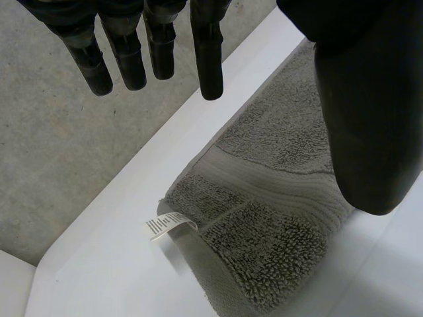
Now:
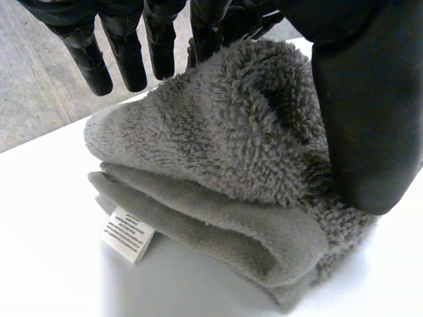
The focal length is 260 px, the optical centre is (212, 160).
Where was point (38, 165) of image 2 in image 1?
[208, 115]
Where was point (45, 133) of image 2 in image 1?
[190, 95]
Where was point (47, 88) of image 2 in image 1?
[180, 56]
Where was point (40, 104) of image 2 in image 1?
[180, 72]
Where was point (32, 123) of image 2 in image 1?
[178, 90]
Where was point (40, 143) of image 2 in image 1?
[193, 103]
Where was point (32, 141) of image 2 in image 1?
[184, 104]
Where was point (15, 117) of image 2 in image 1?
[167, 89]
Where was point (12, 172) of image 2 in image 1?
[191, 126]
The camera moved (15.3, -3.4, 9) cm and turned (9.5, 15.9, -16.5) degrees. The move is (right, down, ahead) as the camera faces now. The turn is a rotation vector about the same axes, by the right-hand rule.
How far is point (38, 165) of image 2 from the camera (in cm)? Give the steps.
In image 1: (208, 115)
Lens distortion: small
Corrected for the turn = (208, 115) rotated by (-9.5, -15.9, 16.5) degrees = (142, 148)
Shift in x = 142 - 38 = 104 px
Pixels from centre = 142 - 212 = -70 px
Depth = (focal length · move right - pixels from centre · move ahead) / shift = (260 · 15.3 - (-70) · 9) / 104 = (3978 - (-630)) / 104 = 4608 / 104 = 44.3 cm
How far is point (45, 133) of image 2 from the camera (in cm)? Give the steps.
In image 1: (190, 95)
Lens distortion: small
Corrected for the turn = (190, 95) rotated by (-9.5, -15.9, 16.5) degrees = (131, 123)
Shift in x = 131 - 45 = 86 px
Pixels from centre = 131 - 212 = -81 px
Depth = (focal length · move right - pixels from centre · move ahead) / shift = (260 · 15.3 - (-81) · 9) / 86 = (3978 - (-729)) / 86 = 4707 / 86 = 54.7 cm
